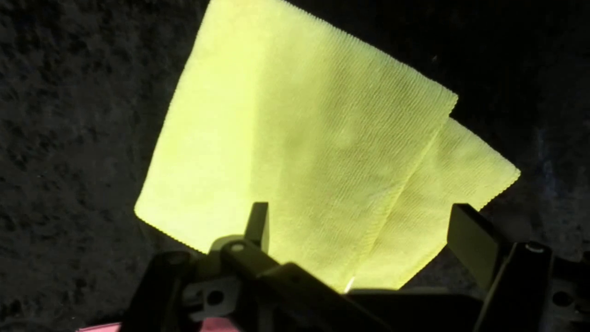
Seen from the camera, the spot at pixel x=326, y=51 lies at a depth of 19.3 cm.
As the crow flies, the spot at pixel x=471, y=252 to the spot at pixel x=326, y=51 is 12.8 cm.
The 3D distance between the spot at pixel x=412, y=279 and the spot at pixel x=423, y=158 comes to 9.6 cm.
Of the spot at pixel x=491, y=149 and the spot at pixel x=471, y=252, the one sitting further away is the spot at pixel x=491, y=149.
The spot at pixel x=535, y=230 has a depth from the camera of 23.3 cm.
